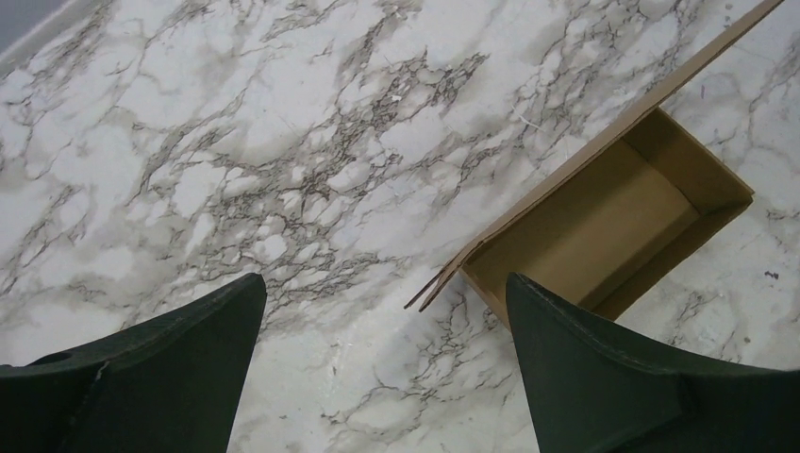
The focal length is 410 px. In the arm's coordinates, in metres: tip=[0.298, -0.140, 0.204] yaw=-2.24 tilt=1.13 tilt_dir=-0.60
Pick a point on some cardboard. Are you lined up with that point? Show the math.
Cardboard: at (637, 200)
Spot straight below the gripper: (425, 311)
Offset right in the image ~ 0.172 m
Offset up in the image ~ 0.085 m
Image right, in the arm's axes = (cos(yaw), sin(yaw)) = (cos(-2.24), sin(-2.24)) = (-0.620, -0.784)
Image up, in the arm's axes = (-sin(yaw), cos(yaw)) = (0.784, -0.620)
Move = offset right * image right + offset up * image up = 0.172 * (-0.620, -0.784) + 0.085 * (0.784, -0.620) = (-0.040, -0.188) m
New position = tip + move = (0.298, -0.140) + (-0.040, -0.188) = (0.258, -0.328) m
Length of the move = sqrt((-0.040)**2 + (-0.188)**2) = 0.192 m
Lined up (within 0.02 m)? 0.192 >= 0.02, so no
